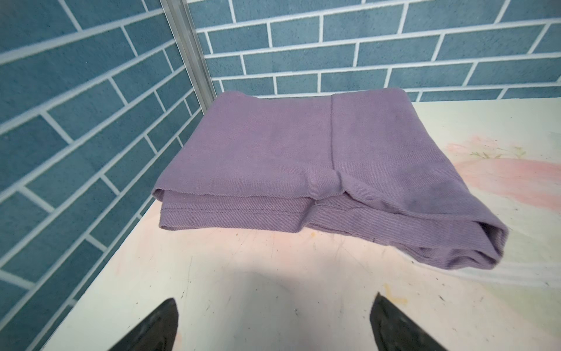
[INFO] the trousers at x=303, y=158 vertical displacement from end effector boresight, wrist camera: up: 0.4 cm
[INFO] the trousers at x=303, y=158 left/right from fingers: right: 3.5 cm
[INFO] TCP to the trousers at x=303, y=158 along tool axis: 17.1 cm
